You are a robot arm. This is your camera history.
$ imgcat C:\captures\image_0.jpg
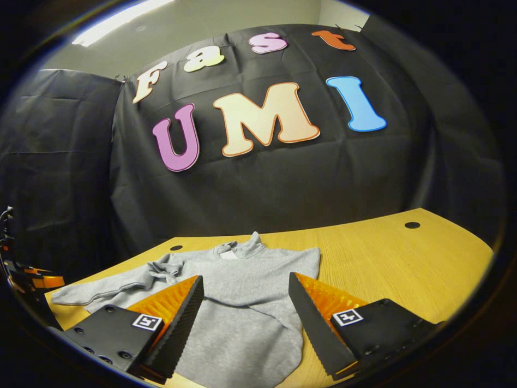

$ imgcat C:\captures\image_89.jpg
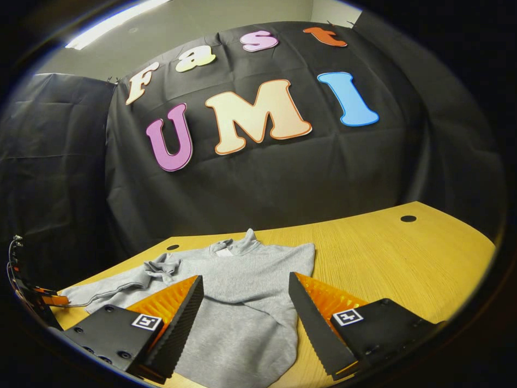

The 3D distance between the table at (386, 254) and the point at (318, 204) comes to 35.8 cm.
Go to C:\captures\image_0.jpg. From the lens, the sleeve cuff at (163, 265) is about 39.1 cm away.
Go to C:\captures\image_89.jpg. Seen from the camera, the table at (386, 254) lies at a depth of 27.8 cm.
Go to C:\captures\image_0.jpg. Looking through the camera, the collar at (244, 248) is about 49.4 cm away.
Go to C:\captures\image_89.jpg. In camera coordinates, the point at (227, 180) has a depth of 67.6 cm.
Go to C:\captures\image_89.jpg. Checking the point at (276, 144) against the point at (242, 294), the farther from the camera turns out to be the point at (276, 144).
